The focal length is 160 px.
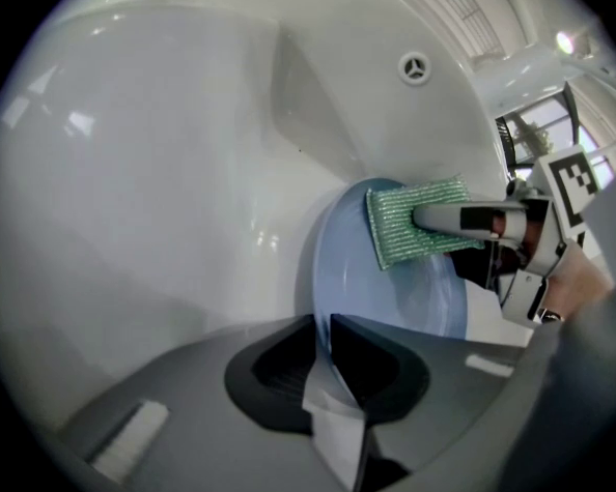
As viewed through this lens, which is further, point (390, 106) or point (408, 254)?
point (408, 254)

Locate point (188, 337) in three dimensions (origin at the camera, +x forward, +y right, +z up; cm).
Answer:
(7.1, -6.8, -5.2)

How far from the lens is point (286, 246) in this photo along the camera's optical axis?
0.111 m

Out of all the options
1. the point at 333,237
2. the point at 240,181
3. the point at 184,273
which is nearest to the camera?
the point at 184,273

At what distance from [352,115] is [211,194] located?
0.411 ft

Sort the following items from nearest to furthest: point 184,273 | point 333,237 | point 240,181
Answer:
point 184,273
point 240,181
point 333,237

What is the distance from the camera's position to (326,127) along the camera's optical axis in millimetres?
115

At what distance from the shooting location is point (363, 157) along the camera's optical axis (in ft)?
0.466

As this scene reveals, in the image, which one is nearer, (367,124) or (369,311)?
(367,124)

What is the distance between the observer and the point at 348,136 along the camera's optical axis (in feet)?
0.400

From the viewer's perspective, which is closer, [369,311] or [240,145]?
[240,145]

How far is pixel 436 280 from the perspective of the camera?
0.196 meters

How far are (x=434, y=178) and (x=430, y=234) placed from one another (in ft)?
0.272

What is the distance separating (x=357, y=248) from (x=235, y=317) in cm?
11.6

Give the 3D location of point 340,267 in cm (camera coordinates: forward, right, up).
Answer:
(13.4, 2.8, -1.9)

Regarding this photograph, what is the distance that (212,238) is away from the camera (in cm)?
8.3

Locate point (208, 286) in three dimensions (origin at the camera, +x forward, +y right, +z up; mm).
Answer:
(80, -56, -23)

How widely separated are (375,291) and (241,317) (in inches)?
4.95

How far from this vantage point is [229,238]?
90 mm

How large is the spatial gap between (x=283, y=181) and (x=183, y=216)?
0.073m

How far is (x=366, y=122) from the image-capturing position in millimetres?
108

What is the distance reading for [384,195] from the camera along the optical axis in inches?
5.72
